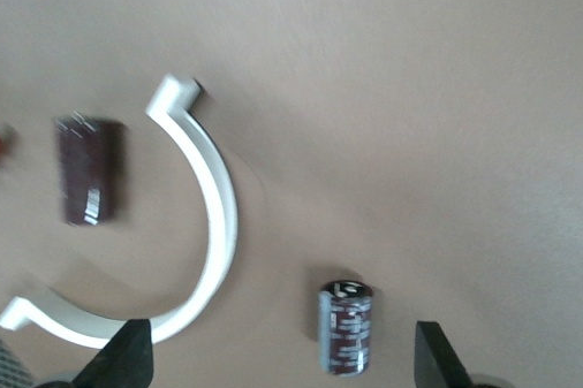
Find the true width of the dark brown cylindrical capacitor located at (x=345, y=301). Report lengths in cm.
About 3.0 centimeters, judging by the image.
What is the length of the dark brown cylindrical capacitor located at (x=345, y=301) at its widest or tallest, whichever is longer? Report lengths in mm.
It comes to about 54 millimeters.
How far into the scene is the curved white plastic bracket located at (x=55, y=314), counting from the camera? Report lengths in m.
I'd estimate 0.284 meters.
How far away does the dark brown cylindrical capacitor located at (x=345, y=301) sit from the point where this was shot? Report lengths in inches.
That's 9.8 inches.
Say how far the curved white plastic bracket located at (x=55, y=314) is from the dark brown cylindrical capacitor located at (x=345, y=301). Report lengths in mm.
They're about 187 millimeters apart.
